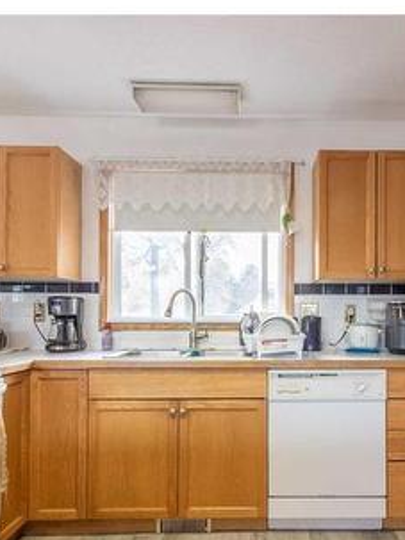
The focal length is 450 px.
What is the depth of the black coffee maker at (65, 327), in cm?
268.8
